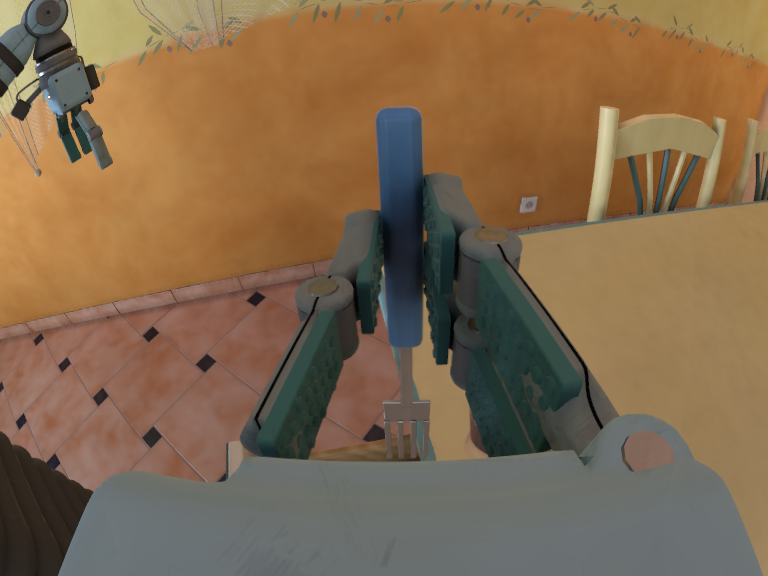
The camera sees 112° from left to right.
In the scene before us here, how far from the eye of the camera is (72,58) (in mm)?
332

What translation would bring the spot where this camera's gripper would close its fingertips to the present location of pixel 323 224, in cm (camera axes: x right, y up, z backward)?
(-24.5, 23.9, -139.2)

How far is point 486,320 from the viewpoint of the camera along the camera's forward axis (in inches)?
3.24

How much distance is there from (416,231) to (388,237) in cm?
1.0

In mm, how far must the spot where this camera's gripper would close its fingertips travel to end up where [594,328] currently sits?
389

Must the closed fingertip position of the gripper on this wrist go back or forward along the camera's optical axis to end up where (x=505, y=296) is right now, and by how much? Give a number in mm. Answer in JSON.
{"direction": "back", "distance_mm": 60}

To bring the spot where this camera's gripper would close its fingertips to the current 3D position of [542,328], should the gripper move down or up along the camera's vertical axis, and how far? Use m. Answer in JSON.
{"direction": "down", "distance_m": 0.018}

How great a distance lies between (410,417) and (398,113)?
0.148m

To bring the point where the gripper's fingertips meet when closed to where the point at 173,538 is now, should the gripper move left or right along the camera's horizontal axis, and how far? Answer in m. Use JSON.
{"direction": "left", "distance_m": 0.028}

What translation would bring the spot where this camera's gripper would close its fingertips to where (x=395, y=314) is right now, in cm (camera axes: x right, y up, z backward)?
(-0.2, -2.2, -2.6)

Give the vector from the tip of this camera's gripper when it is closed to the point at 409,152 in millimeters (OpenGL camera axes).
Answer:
(1, 32, 11)

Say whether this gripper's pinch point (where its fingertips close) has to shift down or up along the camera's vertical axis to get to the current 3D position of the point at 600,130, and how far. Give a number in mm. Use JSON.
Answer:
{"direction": "up", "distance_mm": 254}

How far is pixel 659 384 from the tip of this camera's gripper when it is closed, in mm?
401

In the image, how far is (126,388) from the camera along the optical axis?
1.306 metres

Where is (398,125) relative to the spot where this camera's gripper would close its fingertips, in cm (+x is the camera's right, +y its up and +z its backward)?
(-0.2, 3.9, 1.6)

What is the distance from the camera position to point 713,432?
0.306 m

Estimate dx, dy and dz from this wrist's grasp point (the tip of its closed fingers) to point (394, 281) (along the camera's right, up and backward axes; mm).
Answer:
(-3, -9, -17)

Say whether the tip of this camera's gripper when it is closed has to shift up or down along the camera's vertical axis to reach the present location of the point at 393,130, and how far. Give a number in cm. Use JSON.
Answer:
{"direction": "up", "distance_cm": 3.8}

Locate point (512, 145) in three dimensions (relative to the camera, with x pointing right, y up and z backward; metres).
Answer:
(0.505, 0.559, -1.419)
